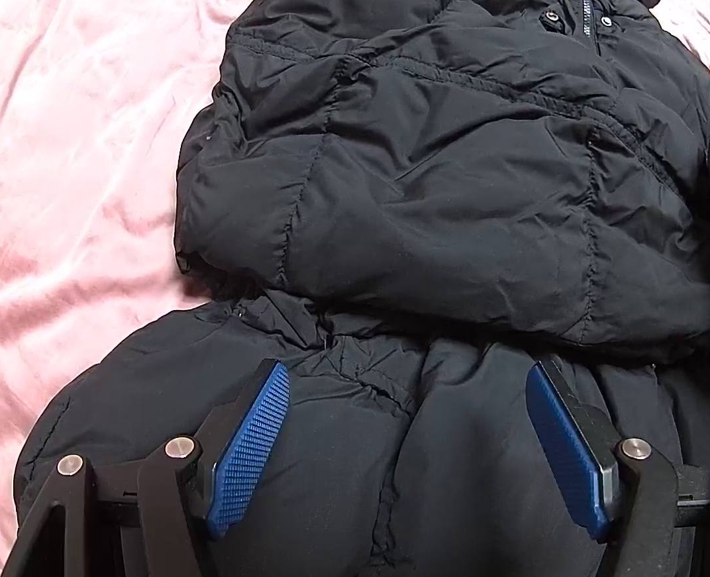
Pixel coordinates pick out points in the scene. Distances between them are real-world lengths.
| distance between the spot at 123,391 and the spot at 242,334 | 57 millimeters. |
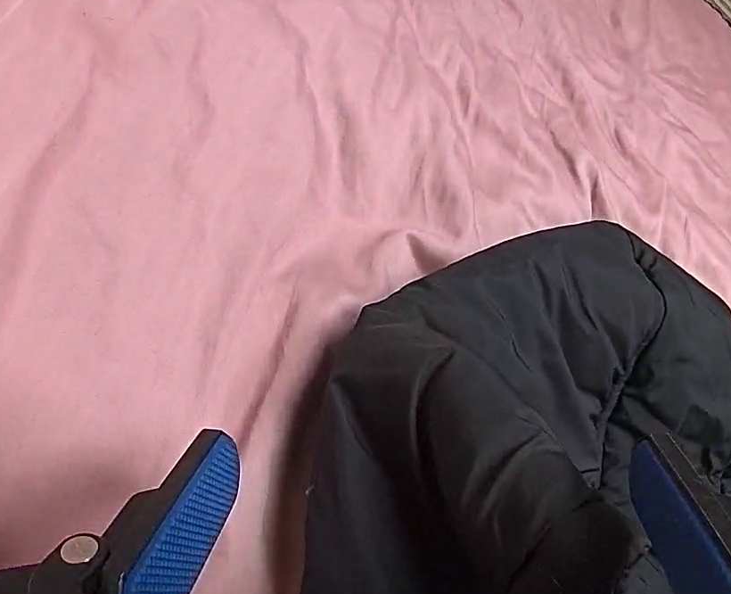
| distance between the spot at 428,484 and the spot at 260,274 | 98 millimeters. |
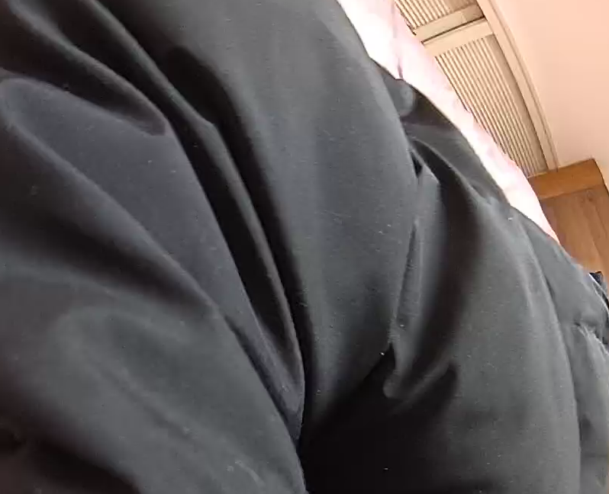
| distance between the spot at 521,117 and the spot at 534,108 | 63 millimeters. |
